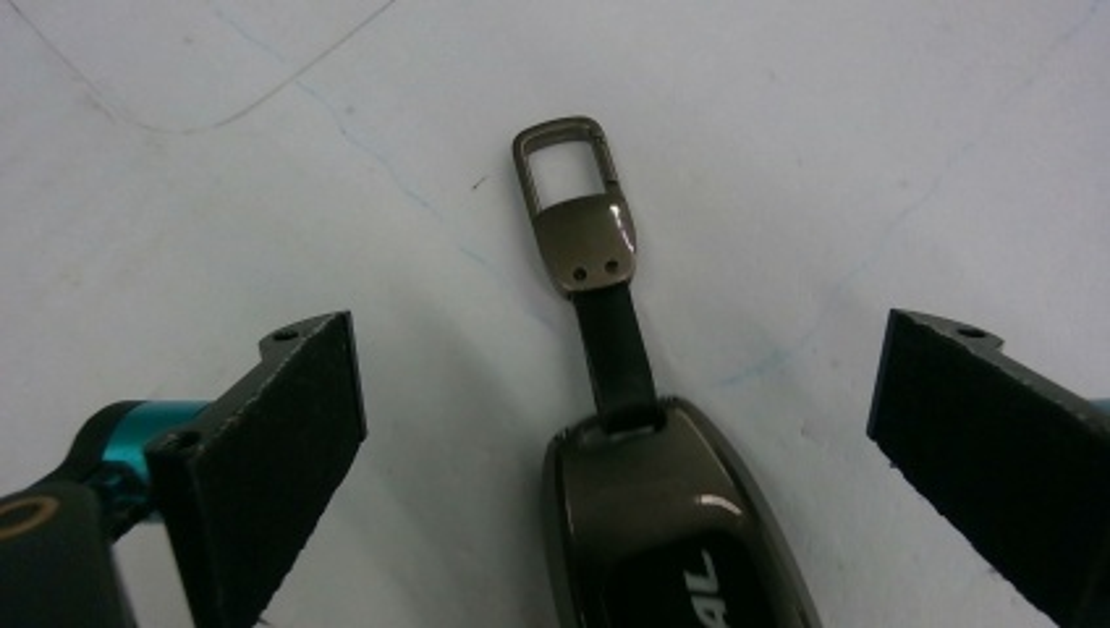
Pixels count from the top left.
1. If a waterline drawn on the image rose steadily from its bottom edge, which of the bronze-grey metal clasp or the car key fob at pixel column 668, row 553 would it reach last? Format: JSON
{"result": "the bronze-grey metal clasp"}
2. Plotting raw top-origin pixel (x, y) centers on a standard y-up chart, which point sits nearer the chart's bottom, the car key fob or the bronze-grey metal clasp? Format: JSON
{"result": "the bronze-grey metal clasp"}
